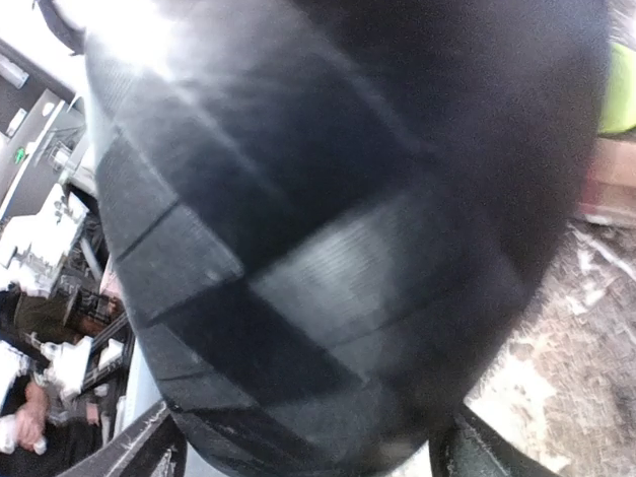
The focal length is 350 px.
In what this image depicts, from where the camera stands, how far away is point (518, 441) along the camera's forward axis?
0.578ft

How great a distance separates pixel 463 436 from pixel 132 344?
0.715m

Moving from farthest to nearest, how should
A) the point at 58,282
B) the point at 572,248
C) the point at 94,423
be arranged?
the point at 58,282
the point at 94,423
the point at 572,248

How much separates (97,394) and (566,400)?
0.901m

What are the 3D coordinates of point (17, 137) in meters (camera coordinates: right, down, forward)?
(-0.719, -0.245, 0.593)

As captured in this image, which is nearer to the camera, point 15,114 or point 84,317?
point 15,114

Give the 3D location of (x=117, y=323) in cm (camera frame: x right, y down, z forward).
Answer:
(-44.4, 18.8, 66.7)

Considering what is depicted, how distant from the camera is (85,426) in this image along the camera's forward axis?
66.3cm

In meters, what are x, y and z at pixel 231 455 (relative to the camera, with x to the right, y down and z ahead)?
(-0.021, 0.054, 0.074)

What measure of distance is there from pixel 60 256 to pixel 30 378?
2.348 m

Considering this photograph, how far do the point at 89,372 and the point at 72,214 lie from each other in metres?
2.746

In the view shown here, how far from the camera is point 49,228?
2.483 metres

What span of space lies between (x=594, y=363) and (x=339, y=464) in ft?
0.670

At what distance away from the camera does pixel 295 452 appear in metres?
0.069

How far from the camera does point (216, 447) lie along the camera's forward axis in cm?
7.4

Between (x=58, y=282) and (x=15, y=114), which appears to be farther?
(x=58, y=282)

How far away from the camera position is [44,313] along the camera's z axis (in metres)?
1.903

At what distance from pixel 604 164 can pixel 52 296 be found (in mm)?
2998

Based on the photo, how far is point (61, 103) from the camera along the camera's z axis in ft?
1.912

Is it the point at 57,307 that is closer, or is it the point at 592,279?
the point at 592,279

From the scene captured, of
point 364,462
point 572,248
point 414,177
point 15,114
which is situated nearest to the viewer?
point 414,177

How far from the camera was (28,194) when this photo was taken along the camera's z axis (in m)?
0.651

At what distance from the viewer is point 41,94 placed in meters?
0.572
